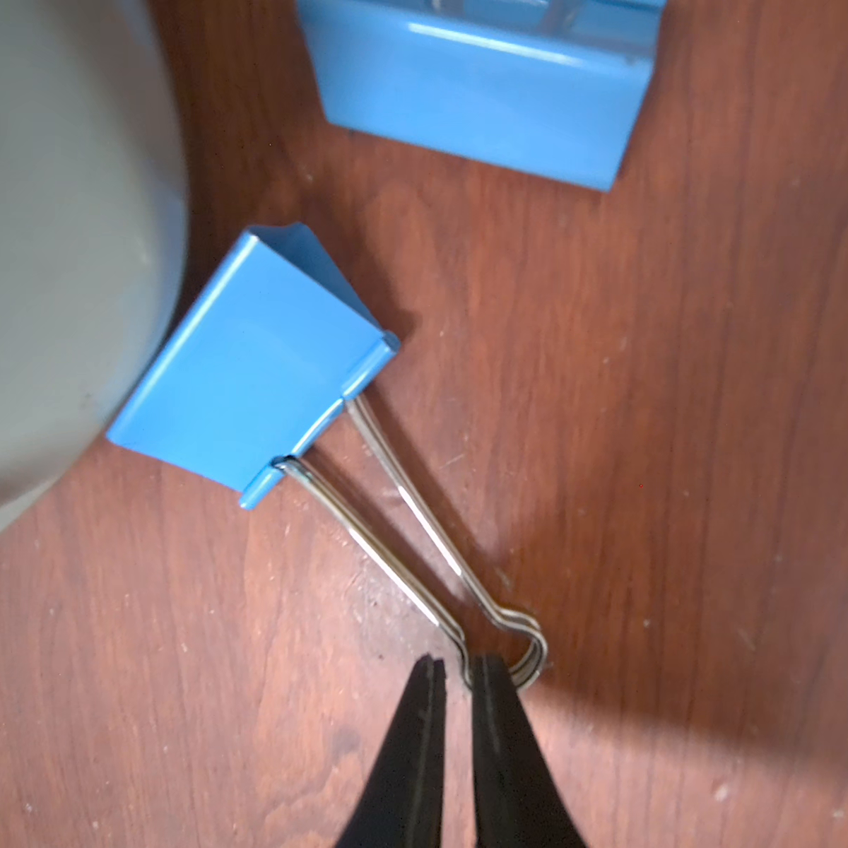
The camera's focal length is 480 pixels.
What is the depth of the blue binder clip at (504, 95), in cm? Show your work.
Real size ≈ 5.0 cm
Endpoints: (320, 95), (644, 95)
Size in the image = 644 − 320 = 324 px
Distance from the camera = focal length × real size ÷ size in the image = 480 × 5.0 ÷ 324 = 7.4 cm
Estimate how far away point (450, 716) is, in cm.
10.9
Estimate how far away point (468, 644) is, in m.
0.10
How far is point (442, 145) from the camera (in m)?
0.08
